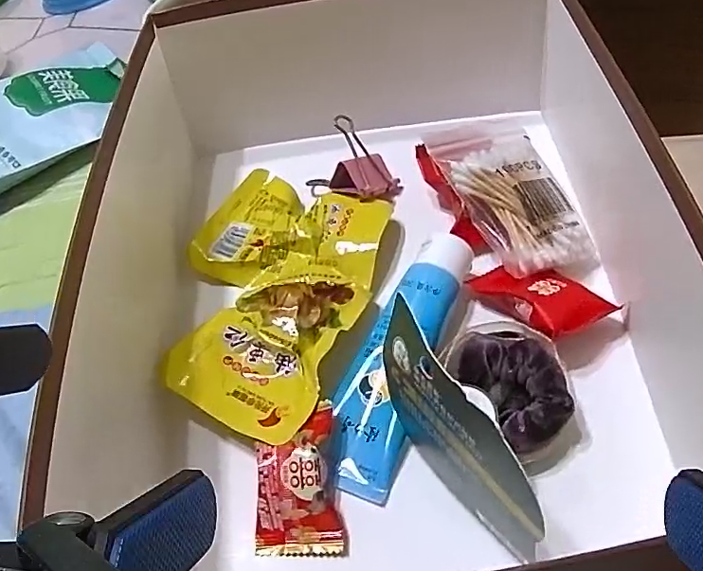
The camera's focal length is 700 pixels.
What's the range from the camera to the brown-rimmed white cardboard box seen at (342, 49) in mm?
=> 422
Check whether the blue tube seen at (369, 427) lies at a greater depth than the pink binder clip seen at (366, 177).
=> no
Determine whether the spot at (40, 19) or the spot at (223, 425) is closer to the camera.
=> spot at (223, 425)
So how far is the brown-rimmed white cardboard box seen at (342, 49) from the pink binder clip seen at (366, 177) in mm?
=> 85
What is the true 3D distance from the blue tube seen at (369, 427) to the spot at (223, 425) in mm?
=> 75
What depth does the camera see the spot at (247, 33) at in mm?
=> 409
